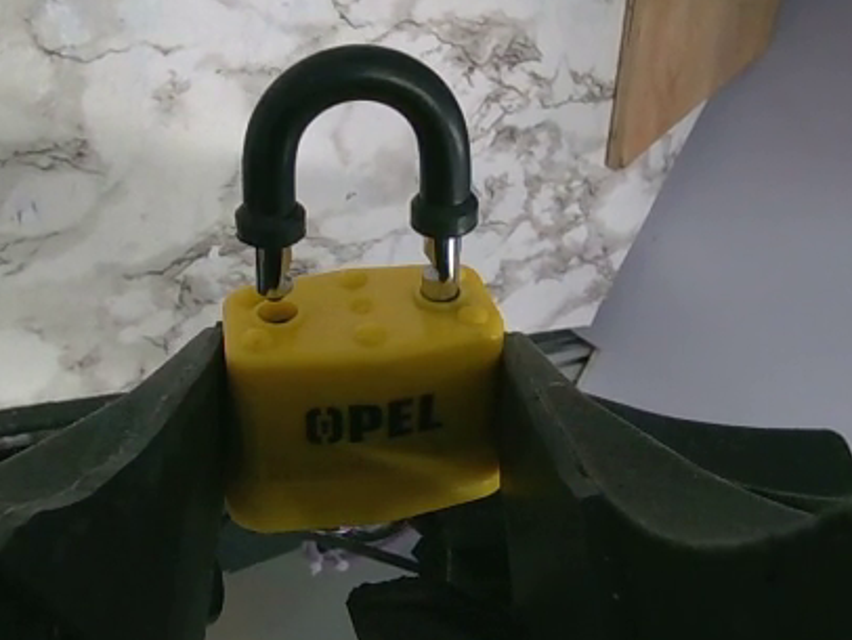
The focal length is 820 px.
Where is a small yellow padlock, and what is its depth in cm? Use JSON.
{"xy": [359, 370], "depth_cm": 12.4}
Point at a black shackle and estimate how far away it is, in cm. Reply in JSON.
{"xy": [382, 76], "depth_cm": 11.2}
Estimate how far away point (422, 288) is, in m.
0.13
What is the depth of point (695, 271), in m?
0.76
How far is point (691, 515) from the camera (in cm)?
6.9
